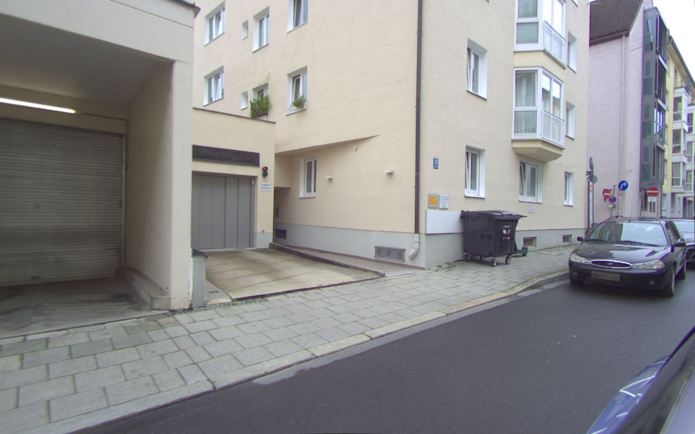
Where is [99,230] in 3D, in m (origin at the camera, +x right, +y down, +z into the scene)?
(-5.59, 0.38, 8.23)

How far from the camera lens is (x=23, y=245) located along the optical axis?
292 inches

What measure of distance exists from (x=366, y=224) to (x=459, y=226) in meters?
2.48

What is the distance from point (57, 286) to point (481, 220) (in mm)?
9113

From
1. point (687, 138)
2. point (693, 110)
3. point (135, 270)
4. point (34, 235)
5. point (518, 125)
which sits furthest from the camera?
point (693, 110)

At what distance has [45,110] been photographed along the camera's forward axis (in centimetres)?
746

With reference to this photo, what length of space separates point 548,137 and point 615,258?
5.88m

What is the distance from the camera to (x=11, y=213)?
7289 mm

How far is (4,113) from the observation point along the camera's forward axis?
7059 millimetres

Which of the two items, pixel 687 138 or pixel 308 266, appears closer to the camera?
pixel 308 266

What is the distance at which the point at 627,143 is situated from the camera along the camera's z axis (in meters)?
20.9

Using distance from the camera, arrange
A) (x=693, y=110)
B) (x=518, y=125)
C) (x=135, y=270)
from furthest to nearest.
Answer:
(x=693, y=110) → (x=518, y=125) → (x=135, y=270)

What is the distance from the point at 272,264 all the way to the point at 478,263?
513 cm

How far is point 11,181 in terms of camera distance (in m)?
7.28

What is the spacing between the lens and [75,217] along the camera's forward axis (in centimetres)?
796

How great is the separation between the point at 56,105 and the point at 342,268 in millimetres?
6927

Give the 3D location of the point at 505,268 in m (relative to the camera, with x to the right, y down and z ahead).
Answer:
(3.89, 1.28, 8.57)

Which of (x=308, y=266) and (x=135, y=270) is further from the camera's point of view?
(x=308, y=266)

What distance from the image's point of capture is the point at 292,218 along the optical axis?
13479mm

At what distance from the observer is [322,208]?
1184 centimetres

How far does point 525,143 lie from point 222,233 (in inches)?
388

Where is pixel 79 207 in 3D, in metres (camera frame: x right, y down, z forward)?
(-5.86, -0.11, 7.99)

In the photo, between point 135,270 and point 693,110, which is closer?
point 135,270
